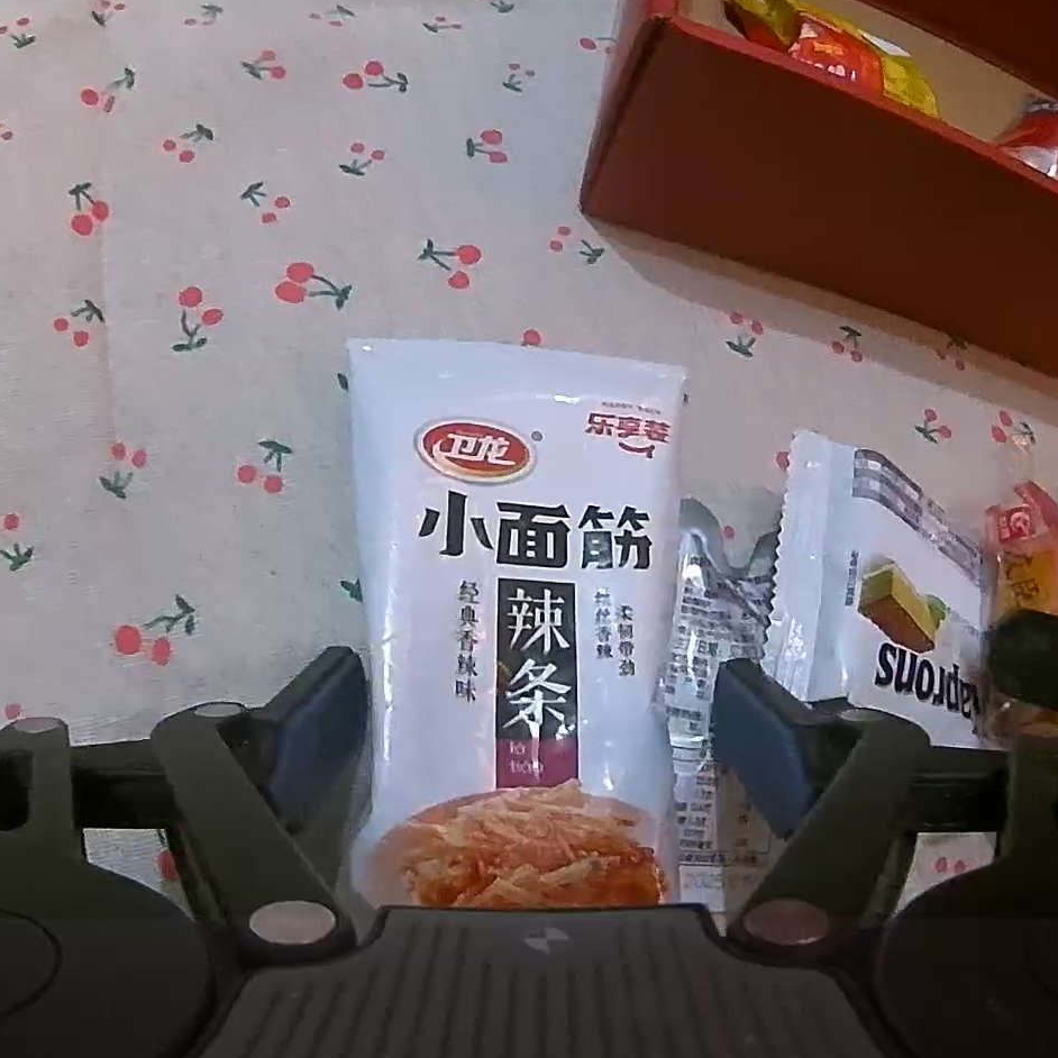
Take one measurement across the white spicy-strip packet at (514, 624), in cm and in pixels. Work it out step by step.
Physical size ≈ 5.3 cm
Endpoints: (368, 624), (667, 624)
Size in the image = 667 − 368 = 299 px
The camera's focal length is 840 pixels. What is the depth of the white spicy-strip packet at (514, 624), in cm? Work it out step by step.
Depth = focal length × physical size ÷ size in the image = 840 × 5.3 ÷ 299 = 14.9 cm
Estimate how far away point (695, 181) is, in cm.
19.9
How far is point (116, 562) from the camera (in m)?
0.159
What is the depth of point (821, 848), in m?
0.069
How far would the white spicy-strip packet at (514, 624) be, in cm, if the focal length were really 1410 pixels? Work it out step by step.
Depth = focal length × physical size ÷ size in the image = 1410 × 5.3 ÷ 299 = 25.0 cm
